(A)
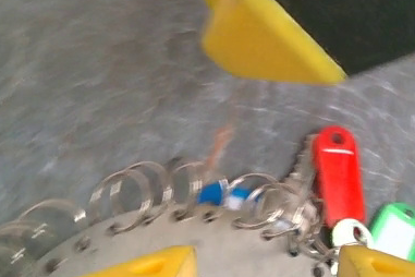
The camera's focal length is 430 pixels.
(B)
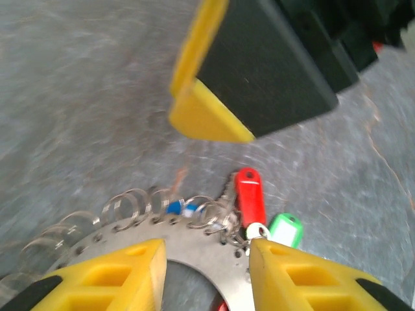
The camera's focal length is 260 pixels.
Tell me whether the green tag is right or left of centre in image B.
right
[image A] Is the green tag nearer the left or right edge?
right
